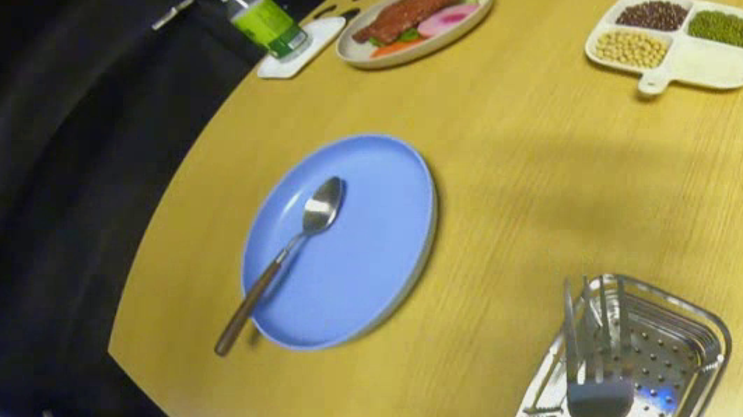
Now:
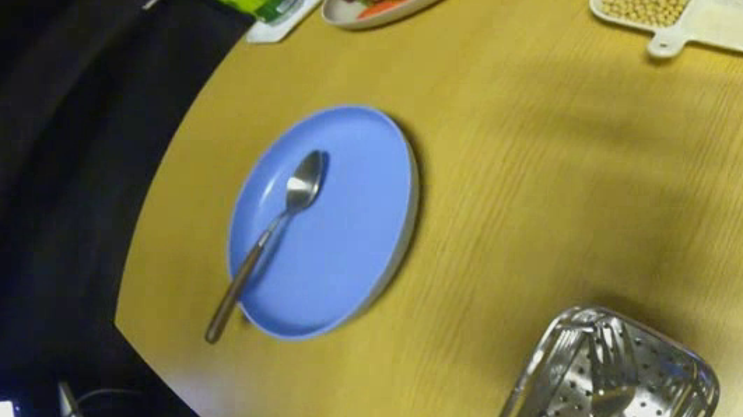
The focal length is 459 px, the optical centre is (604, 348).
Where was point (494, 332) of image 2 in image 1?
[507, 340]
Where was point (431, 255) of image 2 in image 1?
[447, 270]
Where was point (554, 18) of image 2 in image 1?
[554, 63]
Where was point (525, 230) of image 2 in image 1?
[535, 245]
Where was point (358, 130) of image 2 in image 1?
[377, 157]
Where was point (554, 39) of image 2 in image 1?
[554, 83]
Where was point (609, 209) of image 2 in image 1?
[610, 225]
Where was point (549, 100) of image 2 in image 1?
[552, 135]
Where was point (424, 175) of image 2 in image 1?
[441, 198]
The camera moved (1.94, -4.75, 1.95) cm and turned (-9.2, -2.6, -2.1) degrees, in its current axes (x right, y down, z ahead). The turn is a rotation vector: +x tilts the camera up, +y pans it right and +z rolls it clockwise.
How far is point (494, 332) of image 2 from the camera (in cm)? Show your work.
Same point in image 1: (507, 340)
Lens distortion: small
Without the rotation = (507, 340) rotated by (9.2, 2.6, 2.1) degrees = (529, 263)
Parallax in y = 263 - 332 = -69 px
Pixels from centre = 263 - 348 = -85 px
Depth = (focal length * move down - pixels from centre * move ahead) / parallax = (459 * (-4.75) - (-85) * 1.95) / (-69) = (-2180.25 - (-165.75)) / (-69) = -2014.5 / (-69) = 29.2 cm
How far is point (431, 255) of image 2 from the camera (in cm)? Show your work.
Same point in image 1: (447, 270)
Lens distortion: too large to triangulate
Depth by eye: about 29.0 cm
